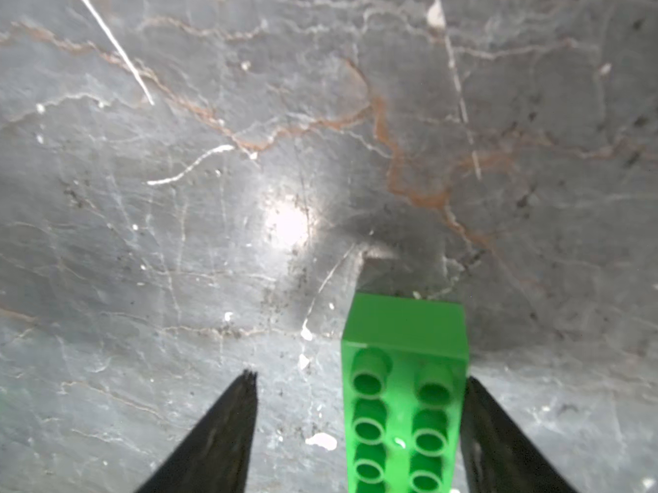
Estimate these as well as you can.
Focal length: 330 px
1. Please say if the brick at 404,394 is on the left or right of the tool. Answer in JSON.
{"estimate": "right"}
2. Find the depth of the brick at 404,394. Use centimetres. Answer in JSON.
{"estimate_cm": 8.4}
